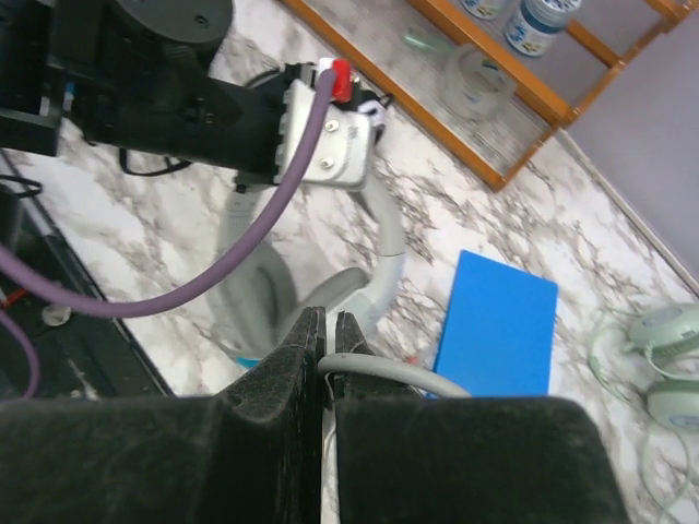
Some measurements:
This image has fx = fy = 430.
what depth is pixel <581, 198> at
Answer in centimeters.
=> 70 centimeters
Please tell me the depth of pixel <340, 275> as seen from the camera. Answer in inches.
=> 15 inches
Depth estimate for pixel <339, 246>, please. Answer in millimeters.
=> 609 millimeters
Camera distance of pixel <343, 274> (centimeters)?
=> 38 centimeters
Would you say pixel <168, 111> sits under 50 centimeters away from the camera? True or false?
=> true
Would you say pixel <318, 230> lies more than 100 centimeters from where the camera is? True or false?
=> false
